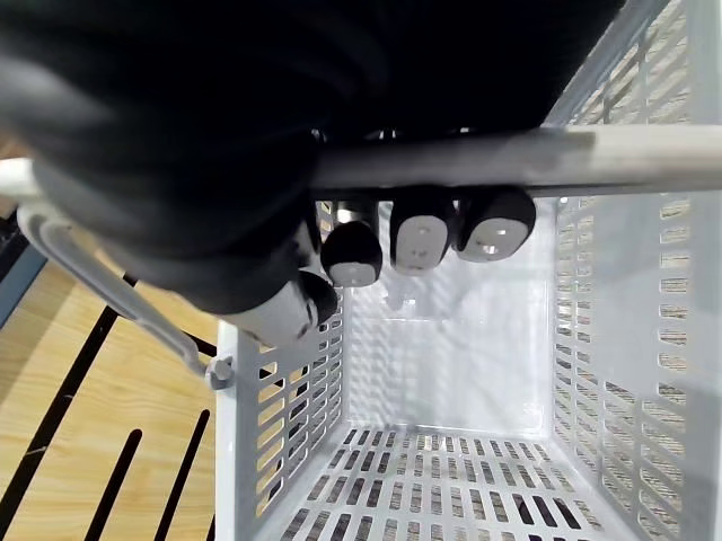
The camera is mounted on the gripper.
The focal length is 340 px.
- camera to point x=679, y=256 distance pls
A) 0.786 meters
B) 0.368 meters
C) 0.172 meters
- C
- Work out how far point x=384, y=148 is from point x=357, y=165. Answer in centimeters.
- 0.7 centimeters.
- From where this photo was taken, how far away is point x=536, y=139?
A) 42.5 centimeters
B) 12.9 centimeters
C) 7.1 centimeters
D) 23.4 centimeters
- C
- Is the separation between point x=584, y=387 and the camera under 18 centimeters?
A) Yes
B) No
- B
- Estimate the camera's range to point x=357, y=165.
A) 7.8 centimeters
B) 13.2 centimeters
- A
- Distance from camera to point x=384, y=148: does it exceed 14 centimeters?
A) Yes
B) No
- B
